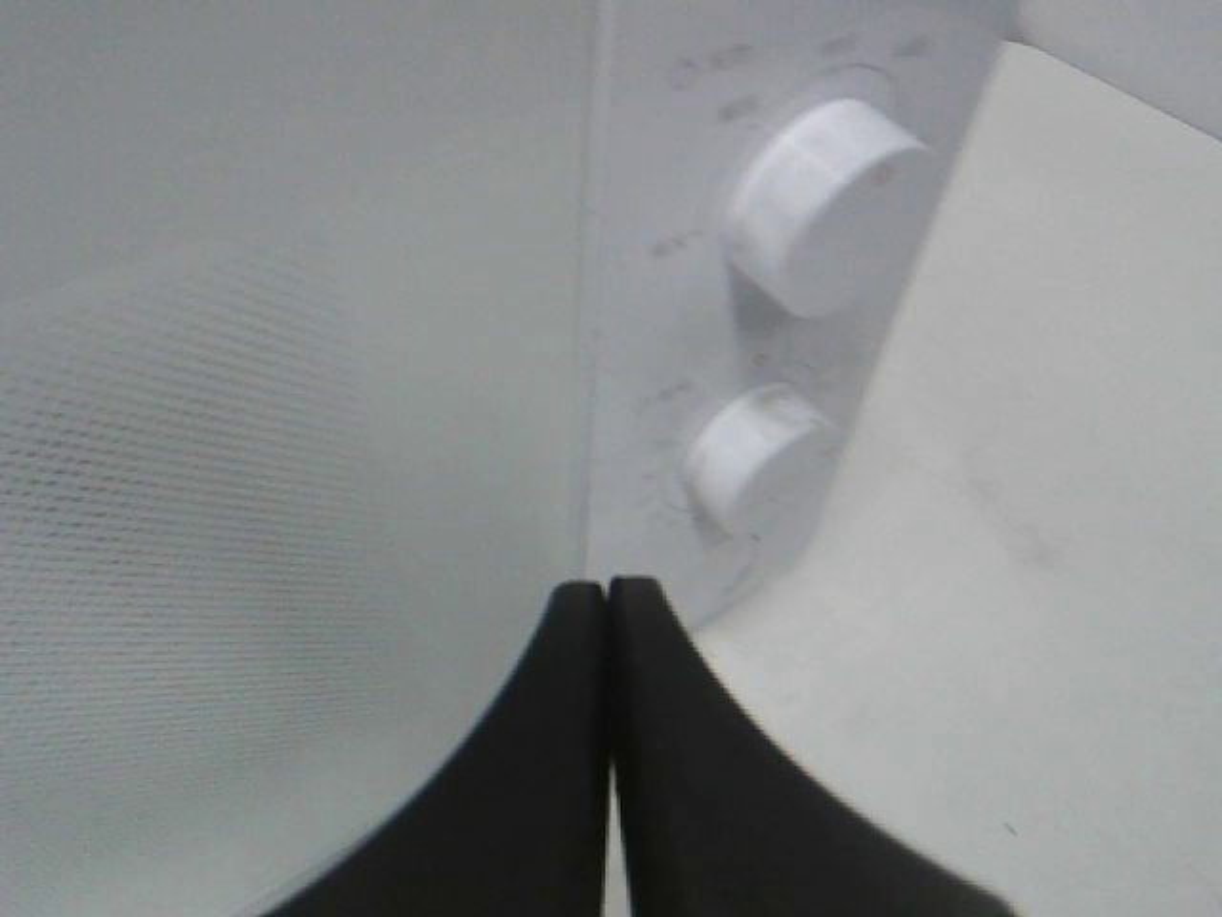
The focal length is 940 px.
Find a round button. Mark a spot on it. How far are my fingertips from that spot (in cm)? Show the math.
Where the fingertips would meet: pixel (607, 664), depth ≈ 12.1 cm
Round button: pixel (760, 453), depth ≈ 24.4 cm
Forward = object depth - fingertip depth = 24.4 - 12.1 = 12.3 cm
Right of the fingertips ≈ 4.0 cm
Down from the fingertips ≈ -2.2 cm
Straight-line distance = sqrt(forward^2 + right^2 + down^2) = sqrt(12.3^2 + 4.0^2 + (-2.2)^2) = 13.1 cm
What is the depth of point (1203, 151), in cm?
53.9
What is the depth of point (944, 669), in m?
0.319
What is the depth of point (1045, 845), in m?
0.281
